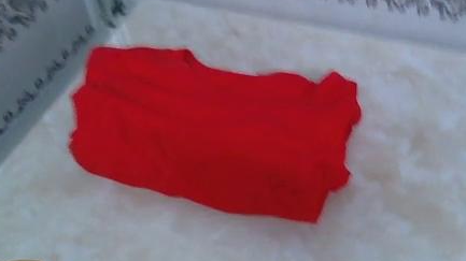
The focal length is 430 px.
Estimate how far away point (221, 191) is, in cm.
35.3
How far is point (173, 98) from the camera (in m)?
0.395
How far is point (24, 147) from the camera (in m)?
0.418
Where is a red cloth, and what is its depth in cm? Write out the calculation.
Location: (235, 143)
Edge pixels: (75, 111), (344, 152)
Size in pixels = sqrt((344 - 75)**2 + (152 - 111)**2) = 272 px
Real size ~ 23.5 cm
Depth = focal length * real size / size in pixels = 430 * 23.5 / 272 = 37.2 cm
